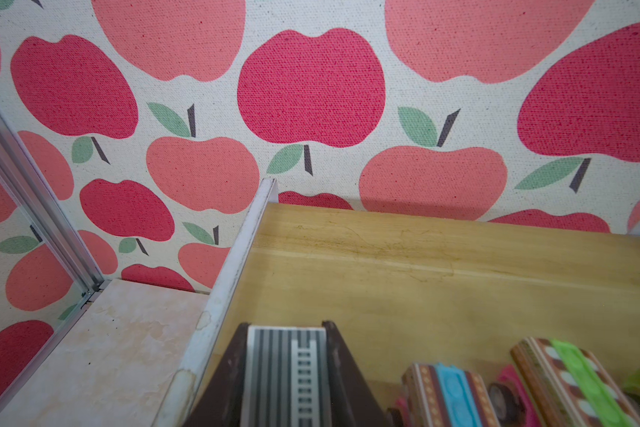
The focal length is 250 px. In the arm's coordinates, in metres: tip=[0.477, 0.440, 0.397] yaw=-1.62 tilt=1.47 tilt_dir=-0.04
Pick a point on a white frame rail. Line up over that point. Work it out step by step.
White frame rail: pixel (233, 274)
Spot straight below the gripper: (287, 389)
Offset right in the picture ≈ -0.028 m
Offset up in the picture ≈ 0.042 m
Picture right, in the arm's axes = (cos(yaw), sin(yaw)) = (cos(-1.62), sin(-1.62)) = (-0.049, -0.999)
Picture up, in the arm's axes = (-sin(yaw), cos(yaw)) = (0.999, -0.049)
Move = offset right × picture right + offset up × picture up = -0.028 × (-0.049, -0.999) + 0.042 × (0.999, -0.049) = (0.043, 0.026) m
Target = tip + move = (0.477, 0.440) + (0.043, 0.026) = (0.520, 0.466) m
Distance to move = √(0.043² + 0.026²) = 0.050 m
Lined up to begin with (within 0.02 m)? 0.050 ≥ 0.02, so no
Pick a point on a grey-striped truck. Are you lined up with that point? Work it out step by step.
Grey-striped truck: pixel (285, 370)
Spot straight below the gripper: (287, 389)
Offset right in the picture ≈ 0.002 m
Offset up in the picture ≈ -0.017 m (measured parallel to the ground, though from here the point appears above the landing spot)
Picture right, in the arm's axes = (cos(yaw), sin(yaw)) = (cos(-1.62), sin(-1.62)) = (-0.049, -0.999)
Picture up, in the arm's axes = (-sin(yaw), cos(yaw)) = (0.999, -0.049)
Move = offset right × picture right + offset up × picture up = 0.002 × (-0.049, -0.999) + (-0.017) × (0.999, -0.049) = (-0.017, -0.001) m
Target = tip + move = (0.477, 0.440) + (-0.017, -0.001) = (0.460, 0.439) m
Distance to move = √((-0.017)² + (-0.001)²) = 0.017 m
Lined up (within 0.02 m)? 0.017 < 0.02, so yes
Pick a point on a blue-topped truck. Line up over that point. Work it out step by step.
Blue-topped truck: pixel (450, 386)
Spot straight below the gripper: (287, 389)
Offset right in the picture ≈ 0.060 m
Offset up in the picture ≈ -0.013 m
Picture right, in the arm's axes = (cos(yaw), sin(yaw)) = (cos(-1.62), sin(-1.62)) = (-0.049, -0.999)
Picture up, in the arm's axes = (-sin(yaw), cos(yaw)) = (0.999, -0.049)
Move = offset right × picture right + offset up × picture up = 0.060 × (-0.049, -0.999) + (-0.013) × (0.999, -0.049) = (-0.016, -0.059) m
Target = tip + move = (0.477, 0.440) + (-0.016, -0.059) = (0.461, 0.381) m
Distance to move = √((-0.016)² + (-0.059)²) = 0.061 m
Lined up to begin with (within 0.02 m)? 0.061 ≥ 0.02, so no
